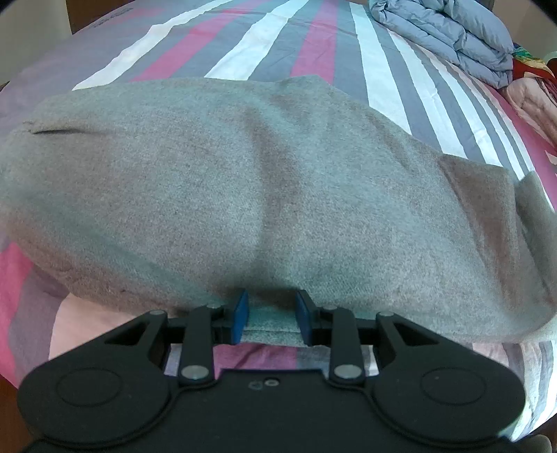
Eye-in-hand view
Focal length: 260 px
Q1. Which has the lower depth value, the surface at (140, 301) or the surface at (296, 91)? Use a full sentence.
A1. Between the surface at (296, 91) and the surface at (140, 301), the nearer to the camera turns out to be the surface at (140, 301).

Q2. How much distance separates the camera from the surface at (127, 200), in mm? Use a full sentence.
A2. From where the picture was taken, the surface at (127, 200) is about 165 mm away.

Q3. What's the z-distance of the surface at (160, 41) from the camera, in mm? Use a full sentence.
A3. Relative to the camera, the surface at (160, 41) sits at a depth of 340 mm.

